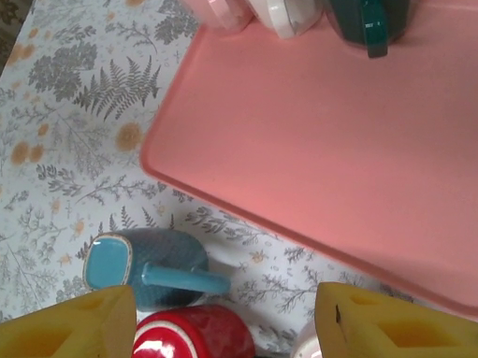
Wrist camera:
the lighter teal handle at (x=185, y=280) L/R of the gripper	Left
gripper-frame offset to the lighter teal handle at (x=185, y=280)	Left 29 mm, down 144 mm and forward 161 mm
